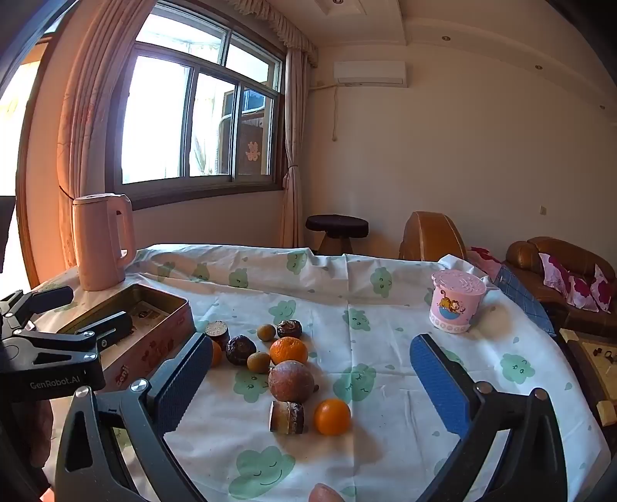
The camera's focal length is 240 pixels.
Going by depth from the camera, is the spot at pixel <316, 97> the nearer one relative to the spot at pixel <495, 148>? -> No
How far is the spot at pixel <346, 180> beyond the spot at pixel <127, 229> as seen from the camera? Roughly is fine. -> Approx. 2.0 m
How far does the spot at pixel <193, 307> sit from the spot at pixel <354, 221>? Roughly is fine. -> Approx. 2.0 m
